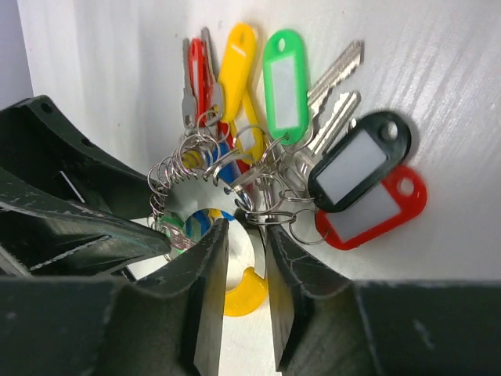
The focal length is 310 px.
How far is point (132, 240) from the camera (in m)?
0.177
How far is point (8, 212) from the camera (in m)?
0.161
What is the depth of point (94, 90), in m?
0.309
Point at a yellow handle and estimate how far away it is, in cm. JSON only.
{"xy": [244, 299], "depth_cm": 17.5}
